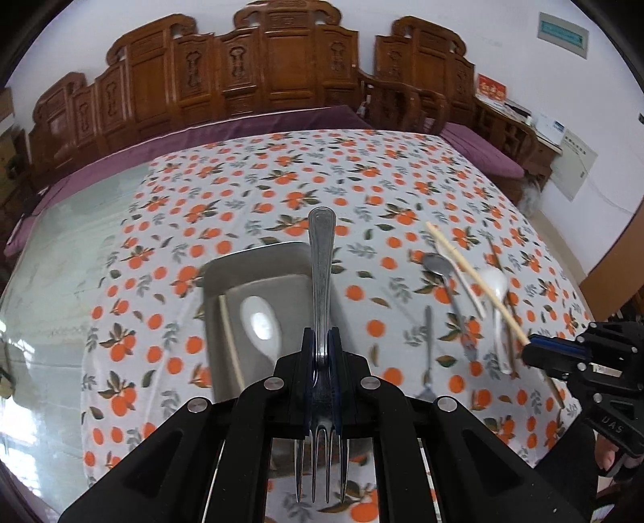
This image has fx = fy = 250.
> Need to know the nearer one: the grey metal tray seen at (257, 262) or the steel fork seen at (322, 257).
the steel fork
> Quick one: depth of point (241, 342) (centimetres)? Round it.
24 centimetres
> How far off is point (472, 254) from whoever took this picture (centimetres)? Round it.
34 centimetres
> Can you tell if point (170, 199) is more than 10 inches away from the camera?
yes
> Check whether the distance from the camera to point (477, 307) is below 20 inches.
yes
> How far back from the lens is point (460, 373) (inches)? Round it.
9 inches
